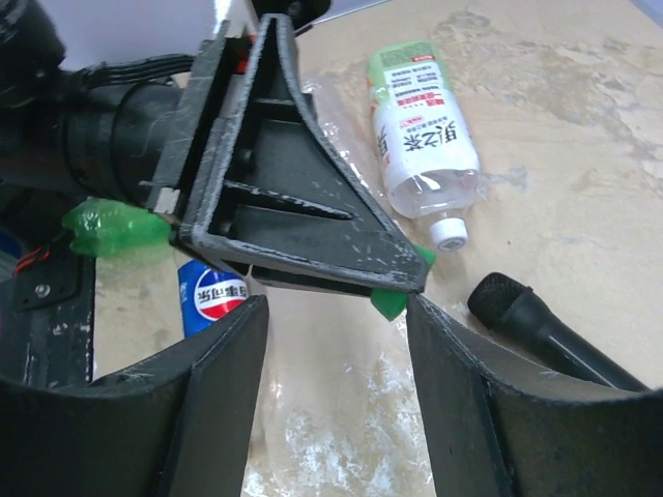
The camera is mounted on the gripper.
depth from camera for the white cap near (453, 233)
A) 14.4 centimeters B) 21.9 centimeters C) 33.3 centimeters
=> C) 33.3 centimeters
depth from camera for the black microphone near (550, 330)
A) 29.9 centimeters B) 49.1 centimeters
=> A) 29.9 centimeters
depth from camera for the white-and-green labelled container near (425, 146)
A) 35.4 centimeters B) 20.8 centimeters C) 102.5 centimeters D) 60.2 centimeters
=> A) 35.4 centimeters
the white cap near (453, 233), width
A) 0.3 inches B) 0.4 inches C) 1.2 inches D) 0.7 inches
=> C) 1.2 inches
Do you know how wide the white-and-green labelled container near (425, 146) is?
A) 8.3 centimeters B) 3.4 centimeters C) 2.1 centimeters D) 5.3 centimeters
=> A) 8.3 centimeters
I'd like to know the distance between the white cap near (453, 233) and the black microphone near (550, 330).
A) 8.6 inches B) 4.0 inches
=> B) 4.0 inches
